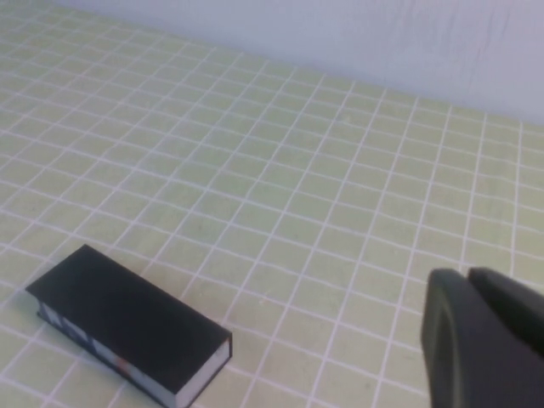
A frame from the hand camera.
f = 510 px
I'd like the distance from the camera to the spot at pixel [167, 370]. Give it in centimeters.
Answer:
40.2
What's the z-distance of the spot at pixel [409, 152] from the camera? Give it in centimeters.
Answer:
68.1
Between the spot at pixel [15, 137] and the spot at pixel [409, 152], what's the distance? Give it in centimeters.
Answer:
52.5
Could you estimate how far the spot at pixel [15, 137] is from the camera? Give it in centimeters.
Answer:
69.7
